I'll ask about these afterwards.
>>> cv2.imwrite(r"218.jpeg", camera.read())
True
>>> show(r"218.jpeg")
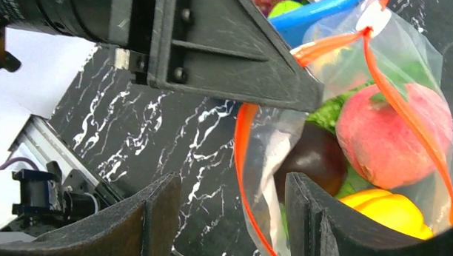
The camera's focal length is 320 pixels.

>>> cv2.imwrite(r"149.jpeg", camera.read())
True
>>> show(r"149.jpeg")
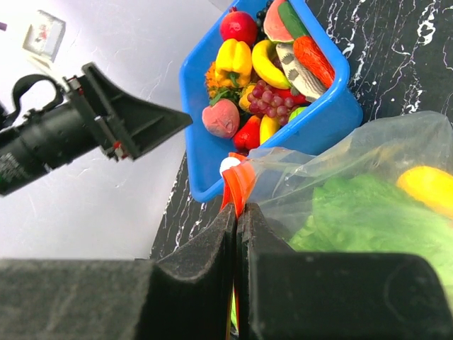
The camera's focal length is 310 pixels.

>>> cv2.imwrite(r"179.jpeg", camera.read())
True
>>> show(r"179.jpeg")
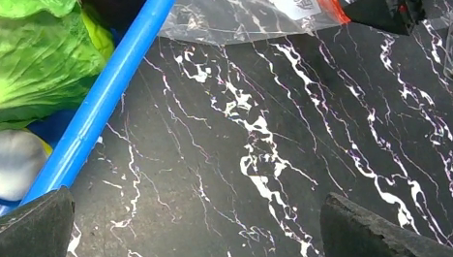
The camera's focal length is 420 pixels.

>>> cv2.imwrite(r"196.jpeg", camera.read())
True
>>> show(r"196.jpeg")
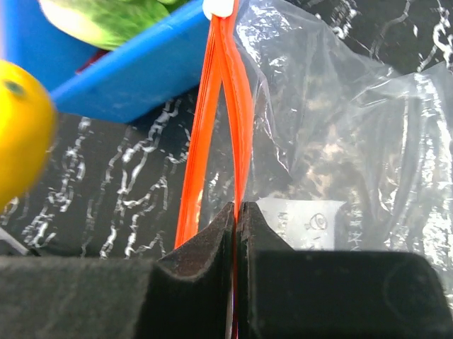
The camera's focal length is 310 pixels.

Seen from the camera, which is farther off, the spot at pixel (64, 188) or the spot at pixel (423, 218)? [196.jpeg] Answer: the spot at pixel (64, 188)
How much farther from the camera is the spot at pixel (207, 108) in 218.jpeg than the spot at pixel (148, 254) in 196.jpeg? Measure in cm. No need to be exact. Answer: 13 cm
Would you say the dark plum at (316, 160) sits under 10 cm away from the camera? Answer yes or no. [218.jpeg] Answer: no
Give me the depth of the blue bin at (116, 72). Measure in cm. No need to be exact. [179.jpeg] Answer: approx. 27 cm
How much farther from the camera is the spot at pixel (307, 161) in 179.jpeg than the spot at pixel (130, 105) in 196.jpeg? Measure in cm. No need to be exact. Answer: 8 cm
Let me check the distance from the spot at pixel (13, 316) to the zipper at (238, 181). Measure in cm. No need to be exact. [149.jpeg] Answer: approx. 11 cm
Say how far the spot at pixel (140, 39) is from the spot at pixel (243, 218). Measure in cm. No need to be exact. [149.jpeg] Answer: approx. 77 cm
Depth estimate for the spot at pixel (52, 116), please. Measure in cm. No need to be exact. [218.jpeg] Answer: approx. 71 cm
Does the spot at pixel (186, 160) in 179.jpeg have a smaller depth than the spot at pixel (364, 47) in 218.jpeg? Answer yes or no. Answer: no
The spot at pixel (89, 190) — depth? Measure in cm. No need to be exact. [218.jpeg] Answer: approx. 57 cm
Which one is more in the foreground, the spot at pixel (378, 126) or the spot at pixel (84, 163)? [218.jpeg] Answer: the spot at pixel (378, 126)
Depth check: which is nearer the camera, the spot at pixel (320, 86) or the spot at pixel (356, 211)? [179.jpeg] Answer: the spot at pixel (356, 211)
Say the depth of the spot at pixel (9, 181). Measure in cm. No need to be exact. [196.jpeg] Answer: approx. 14 cm
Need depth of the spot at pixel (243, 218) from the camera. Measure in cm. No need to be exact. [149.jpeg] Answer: approx. 12 cm
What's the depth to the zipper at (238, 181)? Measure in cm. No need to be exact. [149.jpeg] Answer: approx. 14 cm
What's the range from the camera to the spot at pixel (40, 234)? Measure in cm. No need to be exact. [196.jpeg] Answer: approx. 48 cm
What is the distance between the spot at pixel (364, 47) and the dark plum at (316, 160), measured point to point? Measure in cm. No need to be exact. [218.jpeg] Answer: approx. 9 cm
